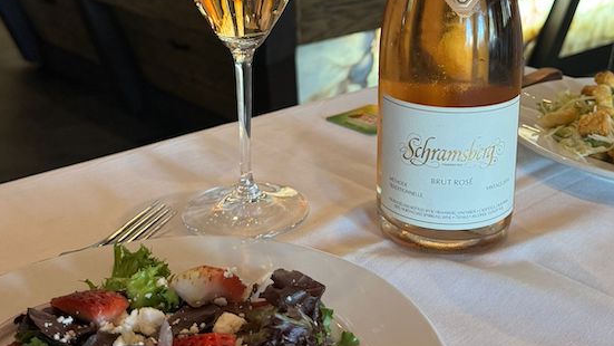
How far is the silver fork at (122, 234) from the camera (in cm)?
66.4
